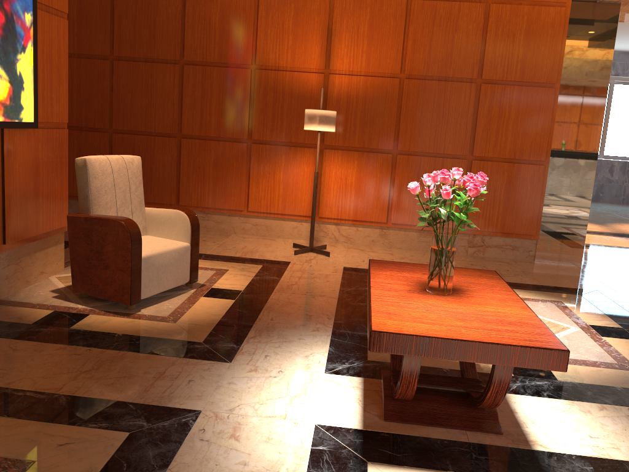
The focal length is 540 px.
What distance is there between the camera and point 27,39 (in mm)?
3494

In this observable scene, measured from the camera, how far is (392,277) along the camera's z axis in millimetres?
2801

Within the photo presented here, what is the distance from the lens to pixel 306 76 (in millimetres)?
5854

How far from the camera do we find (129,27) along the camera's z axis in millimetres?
5958

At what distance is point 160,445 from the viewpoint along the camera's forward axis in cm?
213

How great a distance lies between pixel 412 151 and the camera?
5883 millimetres

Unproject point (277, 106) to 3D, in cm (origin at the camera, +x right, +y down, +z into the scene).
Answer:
(-40, -117, 593)

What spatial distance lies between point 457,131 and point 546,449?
4.00m

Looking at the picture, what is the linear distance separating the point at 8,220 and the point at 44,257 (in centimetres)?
59

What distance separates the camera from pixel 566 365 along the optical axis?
198cm

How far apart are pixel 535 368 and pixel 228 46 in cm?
489

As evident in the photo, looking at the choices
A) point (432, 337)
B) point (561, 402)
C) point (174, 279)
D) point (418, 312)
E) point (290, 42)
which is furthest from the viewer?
point (290, 42)

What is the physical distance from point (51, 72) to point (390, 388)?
3.18m

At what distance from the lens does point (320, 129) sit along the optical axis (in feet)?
16.7

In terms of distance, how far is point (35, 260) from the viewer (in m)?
3.95

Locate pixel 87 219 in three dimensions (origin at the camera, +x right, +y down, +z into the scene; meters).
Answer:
(-1.50, 0.03, 3.59)

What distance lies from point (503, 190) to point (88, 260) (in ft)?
13.8

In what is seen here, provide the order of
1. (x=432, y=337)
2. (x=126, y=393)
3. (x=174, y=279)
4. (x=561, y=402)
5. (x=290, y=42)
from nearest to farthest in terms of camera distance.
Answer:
(x=432, y=337), (x=126, y=393), (x=561, y=402), (x=174, y=279), (x=290, y=42)

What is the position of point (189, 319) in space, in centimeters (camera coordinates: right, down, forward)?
(-80, 67, 348)

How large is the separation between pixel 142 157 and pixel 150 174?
0.69 feet

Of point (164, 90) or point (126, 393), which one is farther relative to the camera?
point (164, 90)

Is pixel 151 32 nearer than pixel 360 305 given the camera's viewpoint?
No

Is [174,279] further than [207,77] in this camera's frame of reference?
No
